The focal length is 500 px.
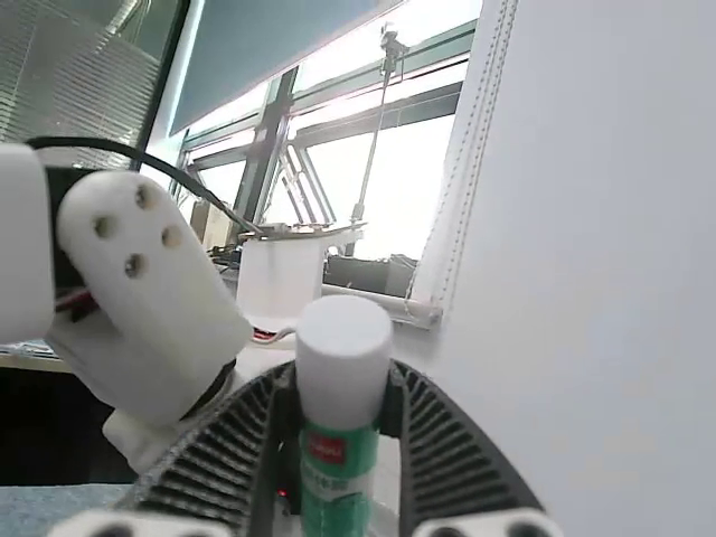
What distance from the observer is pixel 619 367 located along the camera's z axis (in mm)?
480

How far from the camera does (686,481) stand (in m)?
0.421

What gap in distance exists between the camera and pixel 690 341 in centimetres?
43.9

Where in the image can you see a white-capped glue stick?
(340,346)

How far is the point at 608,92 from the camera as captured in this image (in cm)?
56.3

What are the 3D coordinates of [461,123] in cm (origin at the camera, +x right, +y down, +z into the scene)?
(13.3, -20.8, 72.1)

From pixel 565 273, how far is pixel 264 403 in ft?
1.611

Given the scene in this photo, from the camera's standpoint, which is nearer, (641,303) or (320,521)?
(320,521)

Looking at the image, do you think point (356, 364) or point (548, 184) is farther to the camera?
point (548, 184)

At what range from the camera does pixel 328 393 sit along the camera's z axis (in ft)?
0.370

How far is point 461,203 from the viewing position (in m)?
0.679

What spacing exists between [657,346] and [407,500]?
456mm

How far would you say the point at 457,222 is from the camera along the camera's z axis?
672 mm

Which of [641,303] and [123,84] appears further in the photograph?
[123,84]

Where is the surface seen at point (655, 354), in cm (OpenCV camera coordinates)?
(26.0, 7.7, 45.9)

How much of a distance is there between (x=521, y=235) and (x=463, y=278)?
0.300 ft

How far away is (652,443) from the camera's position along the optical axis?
0.447 m

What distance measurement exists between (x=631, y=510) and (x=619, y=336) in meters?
0.155
